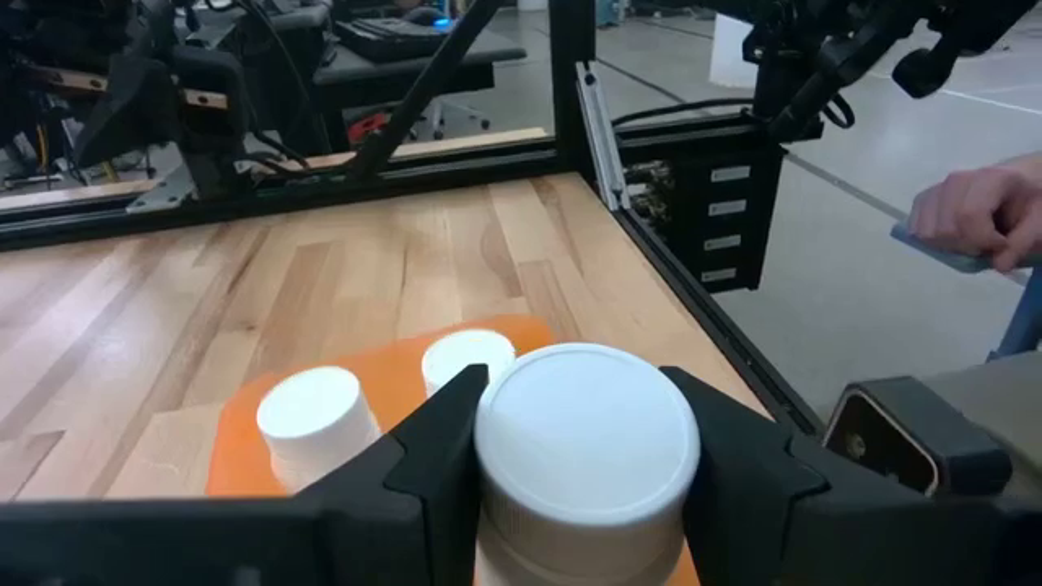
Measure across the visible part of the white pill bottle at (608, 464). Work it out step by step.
True size ≈ 3.3 cm
Opposite edges: (481, 464), (697, 464)
Size in the image = 697 − 481 = 216 px
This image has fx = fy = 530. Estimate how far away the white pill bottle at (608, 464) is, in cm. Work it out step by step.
Depth = focal length × true size / size in the image = 530 × 3.3 / 216 = 8.1 cm
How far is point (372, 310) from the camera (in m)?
0.38
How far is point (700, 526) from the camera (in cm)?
8.4
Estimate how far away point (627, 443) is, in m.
0.09
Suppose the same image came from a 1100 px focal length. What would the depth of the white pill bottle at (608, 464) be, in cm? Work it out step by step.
Depth = focal length × true size / size in the image = 1100 × 3.3 / 216 = 16.8 cm
